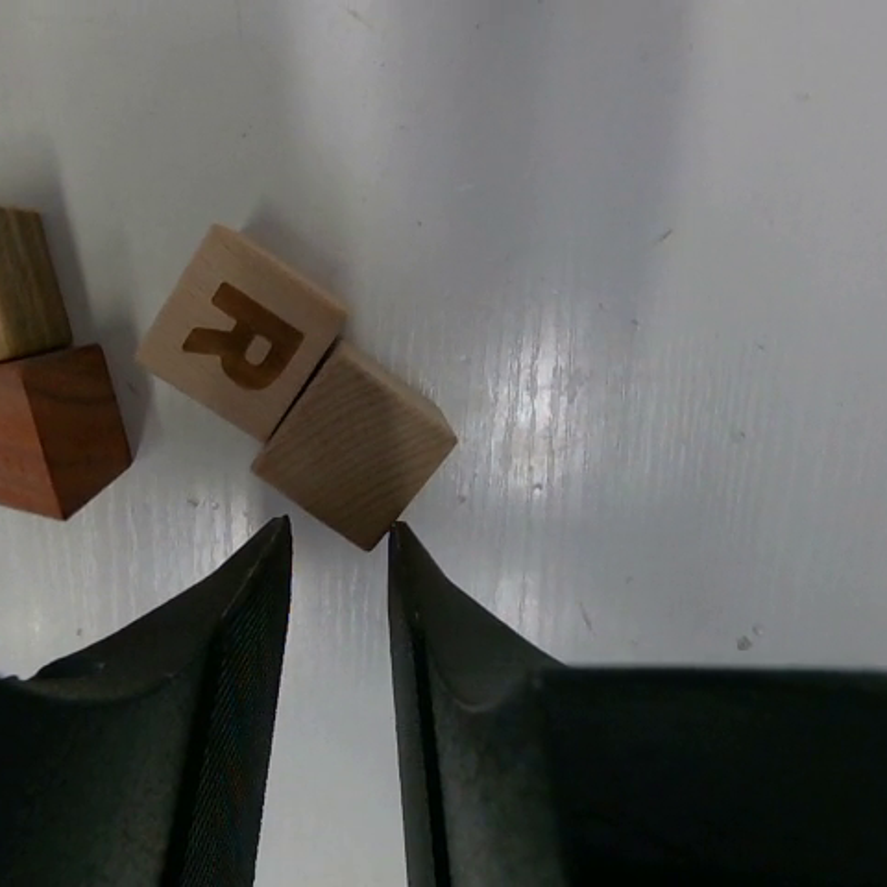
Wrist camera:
Input: Would nudging the camera leftward bring the reddish block at pixel (32, 429) closer to the middle of the view?
Output: Yes
Input: Would a gripper nudging the reddish block at pixel (32, 429) straight to the image's closest side edge push it left or right?
Output: Left
